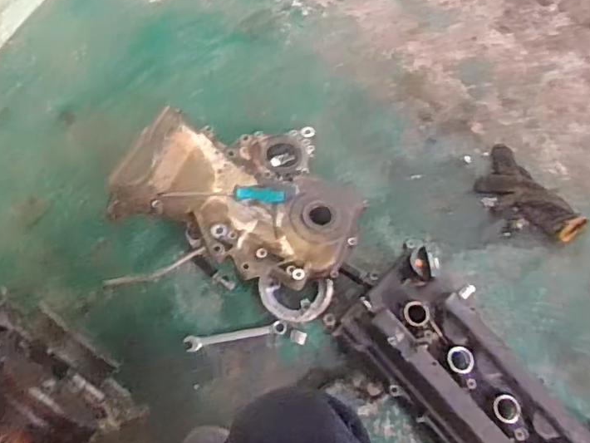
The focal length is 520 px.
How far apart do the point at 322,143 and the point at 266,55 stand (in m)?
0.226

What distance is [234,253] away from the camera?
848mm

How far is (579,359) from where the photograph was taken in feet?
2.920

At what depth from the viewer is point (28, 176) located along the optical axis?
0.934 meters

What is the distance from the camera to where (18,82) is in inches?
39.44

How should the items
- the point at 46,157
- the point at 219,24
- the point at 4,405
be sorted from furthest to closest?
the point at 219,24 > the point at 46,157 > the point at 4,405

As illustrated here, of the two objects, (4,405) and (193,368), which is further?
(193,368)

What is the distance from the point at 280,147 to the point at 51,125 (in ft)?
1.490

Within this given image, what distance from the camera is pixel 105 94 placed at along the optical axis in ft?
3.319

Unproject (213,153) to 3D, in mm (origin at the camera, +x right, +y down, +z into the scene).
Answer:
(-148, -122, 920)

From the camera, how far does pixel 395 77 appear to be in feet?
3.505

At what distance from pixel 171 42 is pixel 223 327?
59.1 centimetres

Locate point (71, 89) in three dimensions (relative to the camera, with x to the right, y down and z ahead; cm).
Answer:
(-45.4, -26.8, 100.7)

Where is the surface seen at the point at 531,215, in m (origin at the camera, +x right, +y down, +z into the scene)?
(0.427, -0.013, 1.015)

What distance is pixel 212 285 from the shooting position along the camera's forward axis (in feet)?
2.909

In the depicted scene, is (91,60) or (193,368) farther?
(91,60)

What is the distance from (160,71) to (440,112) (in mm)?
566

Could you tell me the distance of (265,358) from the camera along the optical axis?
0.867 metres

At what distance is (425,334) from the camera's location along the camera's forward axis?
82.2 cm

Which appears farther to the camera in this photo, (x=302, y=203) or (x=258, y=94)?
(x=258, y=94)

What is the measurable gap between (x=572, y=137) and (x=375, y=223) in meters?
0.426

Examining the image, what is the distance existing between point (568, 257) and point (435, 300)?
0.939 ft

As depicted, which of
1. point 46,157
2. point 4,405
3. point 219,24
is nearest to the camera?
point 4,405
